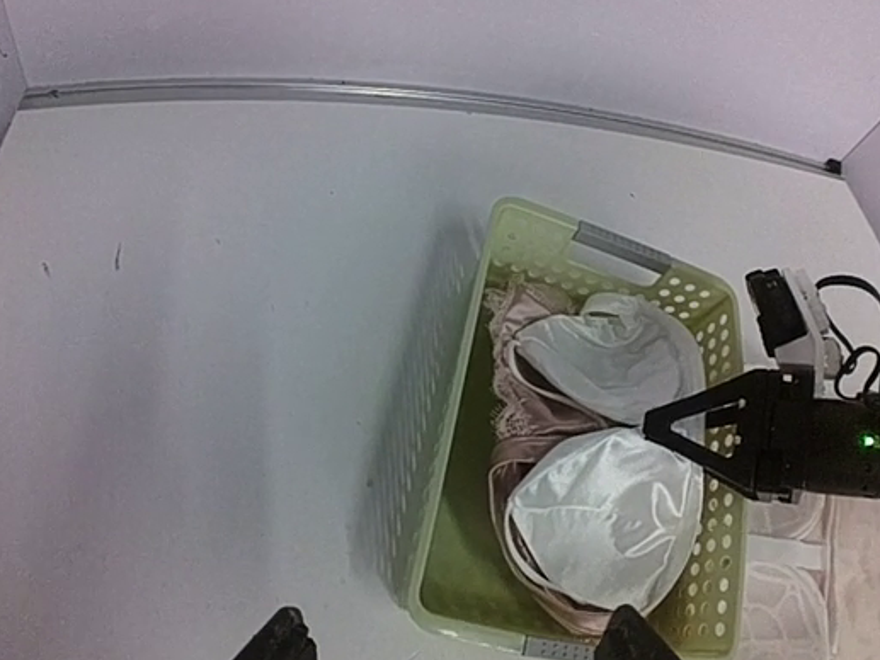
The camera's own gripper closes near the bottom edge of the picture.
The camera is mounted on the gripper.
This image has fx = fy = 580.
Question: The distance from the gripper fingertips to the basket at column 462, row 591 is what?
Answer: 27.8 cm.

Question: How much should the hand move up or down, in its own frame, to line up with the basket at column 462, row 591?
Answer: Down: 20.7 cm.

